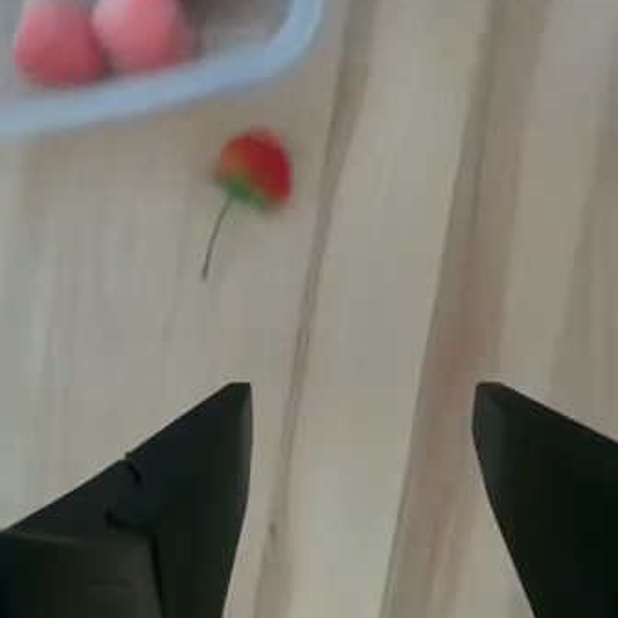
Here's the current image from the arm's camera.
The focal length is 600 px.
1. how much do we shift the wrist sideways to center the fingers on the small pink round fruit seen at (138, 19)
Answer in a sentence.
The off-center distance of the small pink round fruit seen at (138, 19) from the gripper centerline is 6.5 centimetres to the left.
2. How far forward is the small pink round fruit seen at (138, 19), measured from the fingertips along where the gripper points? Answer in a sentence.
Depth-wise, along the approach, the small pink round fruit seen at (138, 19) lies in front of the fingers by 10.9 centimetres.
